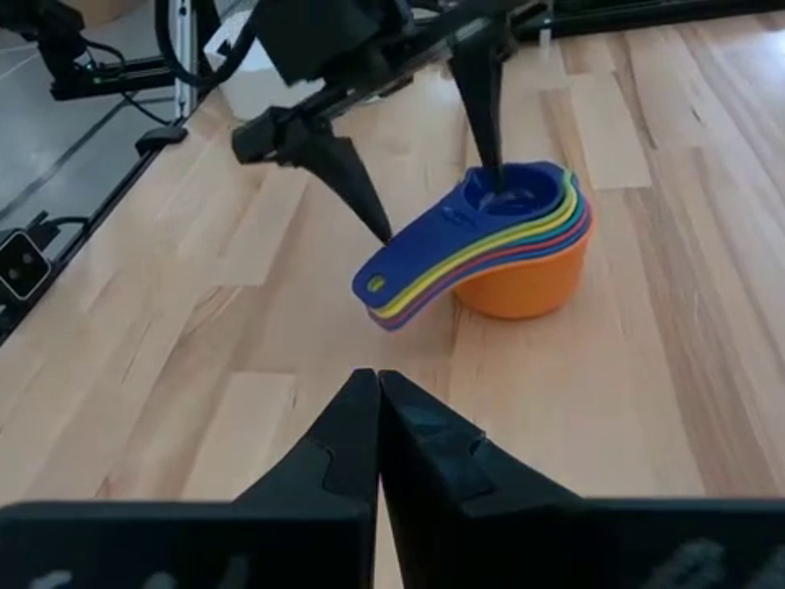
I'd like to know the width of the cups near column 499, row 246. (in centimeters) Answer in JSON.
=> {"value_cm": 7.9}
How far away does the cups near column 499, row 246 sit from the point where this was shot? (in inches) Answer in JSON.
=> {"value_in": 10.7}
